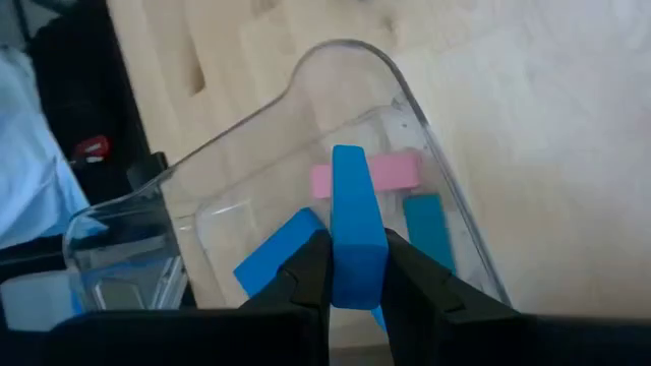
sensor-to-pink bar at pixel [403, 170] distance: 8.5 inches
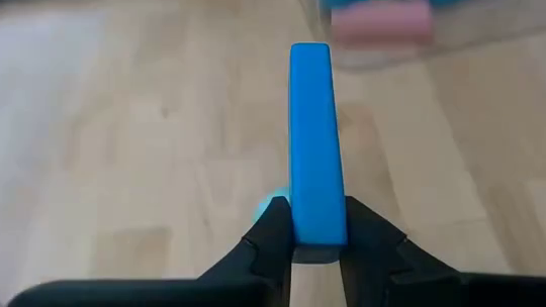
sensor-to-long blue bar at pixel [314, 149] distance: 3.8 inches
